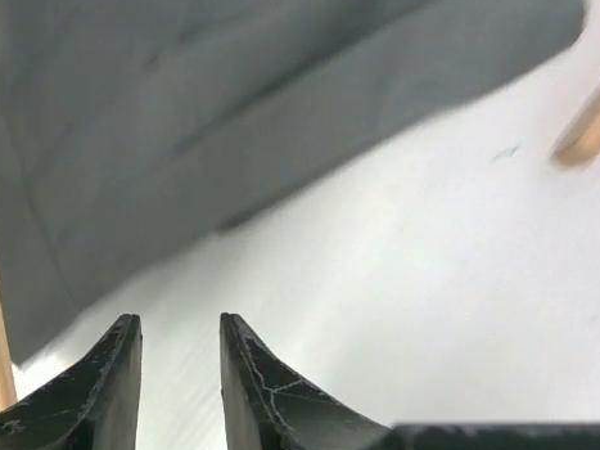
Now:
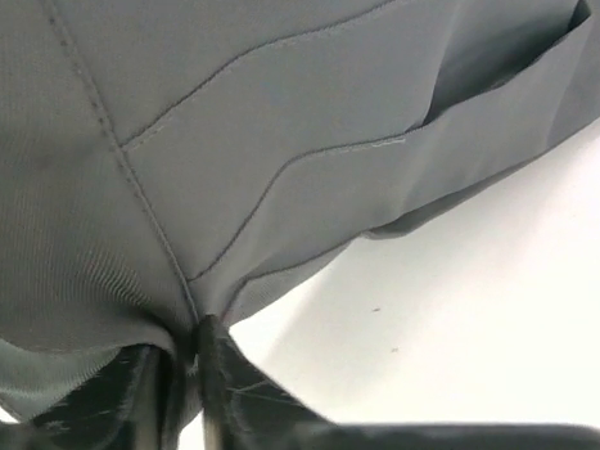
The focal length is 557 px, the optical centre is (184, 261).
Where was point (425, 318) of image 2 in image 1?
[264, 233]
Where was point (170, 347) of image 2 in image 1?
moved
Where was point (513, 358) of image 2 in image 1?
[327, 263]
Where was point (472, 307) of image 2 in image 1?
[299, 224]
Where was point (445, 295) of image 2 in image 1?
[279, 214]
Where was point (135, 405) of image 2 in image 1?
on the gripper
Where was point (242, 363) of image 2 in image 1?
on the gripper
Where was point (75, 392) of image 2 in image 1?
on the gripper
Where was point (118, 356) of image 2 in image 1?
on the gripper
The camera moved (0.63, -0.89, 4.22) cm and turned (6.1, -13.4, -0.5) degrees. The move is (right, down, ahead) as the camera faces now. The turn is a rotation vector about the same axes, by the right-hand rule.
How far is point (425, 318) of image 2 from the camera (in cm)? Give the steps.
Match in image 1: (264, 233)
Lens distortion: small
Without the rotation = (264, 233) rotated by (-6.1, 13.4, 0.5) degrees = (404, 294)
Parallax in y = 294 - 318 = -24 px
Pixels from centre = 294 - 261 = 33 px
Depth = (focal length * move down - pixels from centre * move ahead) / parallax = (557 * (-0.89) - 33 * 4.22) / (-24) = (-495.73 - 139.26) / (-24) = -634.99 / (-24) = 26.5 cm
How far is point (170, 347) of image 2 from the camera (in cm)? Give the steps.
Match in image 1: it moved, so can't triangulate
Depth ~ 13.9 cm
